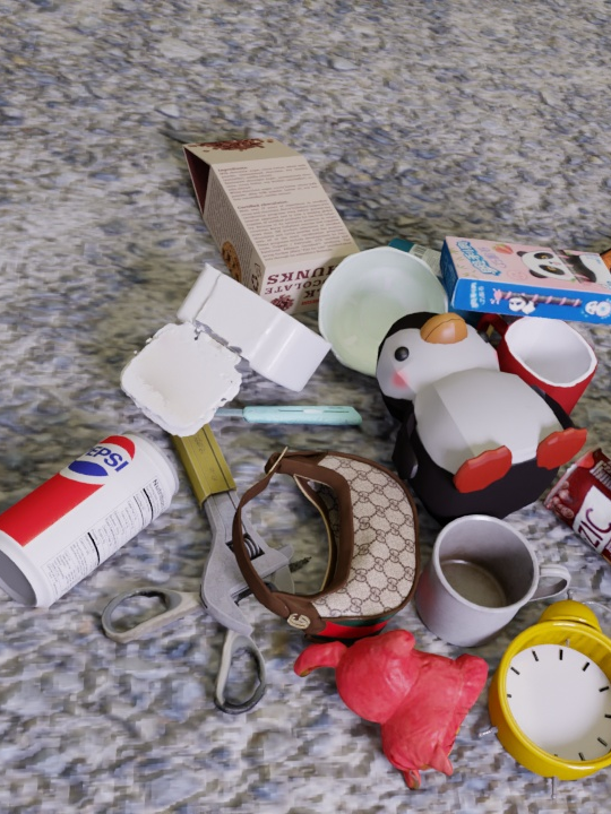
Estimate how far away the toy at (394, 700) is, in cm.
72.5
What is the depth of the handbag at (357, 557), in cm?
79.2
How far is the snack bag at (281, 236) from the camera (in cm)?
100.0
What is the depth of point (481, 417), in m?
0.796
